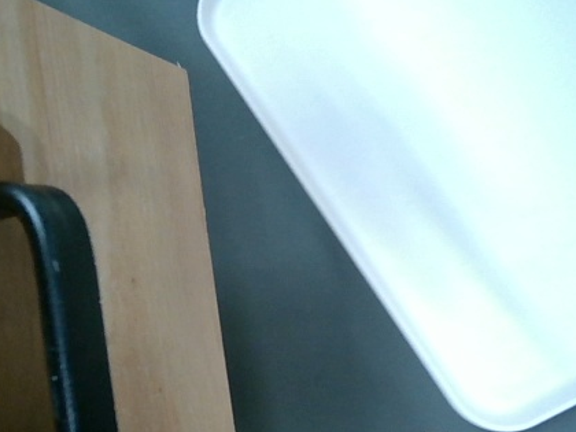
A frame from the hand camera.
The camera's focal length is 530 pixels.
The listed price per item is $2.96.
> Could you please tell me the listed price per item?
$2.96
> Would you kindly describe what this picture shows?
A white tray-like object lies on a dark grey surface beside a light wooden panel with a curved black handle.
> whats closer to the camera the handle at (x=69, y=343) or the surface at (x=460, y=413)
the handle at (x=69, y=343)
> how far apart the handle at (x=69, y=343) and the surface at (x=465, y=423)
In mm, please.
292 mm
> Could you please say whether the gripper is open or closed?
I can't tell, because the gripper's fingers aren't clearly visible in this photo.
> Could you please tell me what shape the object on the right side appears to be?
Rectangular with rounded corners
